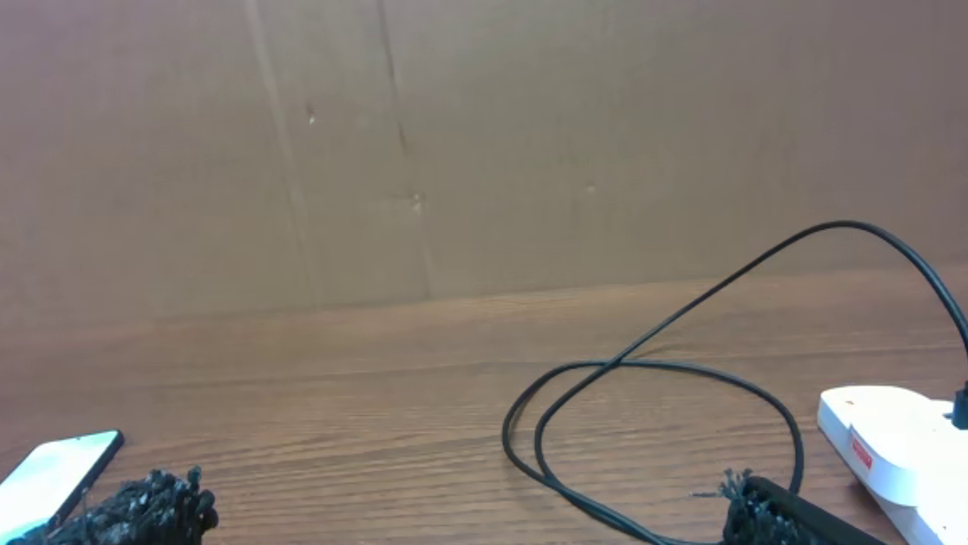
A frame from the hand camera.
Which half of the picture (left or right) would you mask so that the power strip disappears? right
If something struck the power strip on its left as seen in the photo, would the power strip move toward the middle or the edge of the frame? the edge
